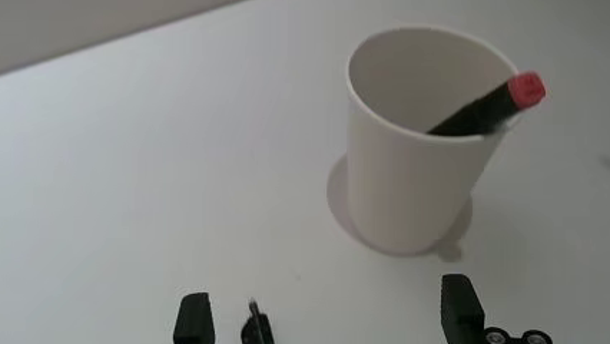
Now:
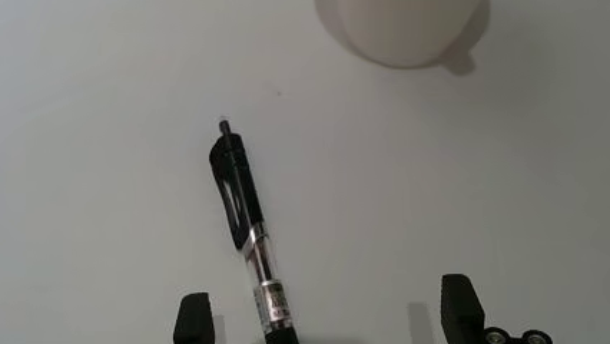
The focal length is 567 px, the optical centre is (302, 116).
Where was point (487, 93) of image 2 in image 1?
[474, 280]
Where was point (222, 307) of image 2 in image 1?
out of view
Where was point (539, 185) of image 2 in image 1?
out of view
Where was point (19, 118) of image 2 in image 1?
[80, 295]
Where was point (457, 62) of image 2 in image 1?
[448, 250]
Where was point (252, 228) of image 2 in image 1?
out of view
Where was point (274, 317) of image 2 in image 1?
out of view
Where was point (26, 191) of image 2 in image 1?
out of view
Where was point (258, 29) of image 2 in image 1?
[281, 221]
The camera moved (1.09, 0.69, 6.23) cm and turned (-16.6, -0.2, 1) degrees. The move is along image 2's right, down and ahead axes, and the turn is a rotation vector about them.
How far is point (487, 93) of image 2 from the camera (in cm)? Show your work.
Match in image 1: (474, 280)
Lens distortion: small
With the camera's turn undone = (474, 280) rotated by (16.6, 0.2, -1) degrees = (471, 109)
Disparity in x = 471 − 487 = -16 px
Pixels from centre = 471 − 302 = 169 px
Depth = (focal length × move right − pixels from centre × move ahead) / disparity = (567 × 1.09 − 169 × 6.23) / (-16) = (618.03 − 1052.87) / (-16) = -434.84 / (-16) = 27.2 cm
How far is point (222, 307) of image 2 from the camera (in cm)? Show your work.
Match in image 1: out of view, so can't triangulate
Depth by eye ≈ 21.9 cm
